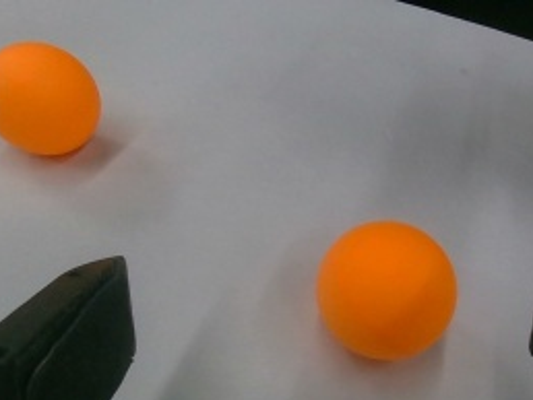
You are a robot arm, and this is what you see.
From this photo, how wide is the orange ping-pong ball at 387,293?
1.5 inches
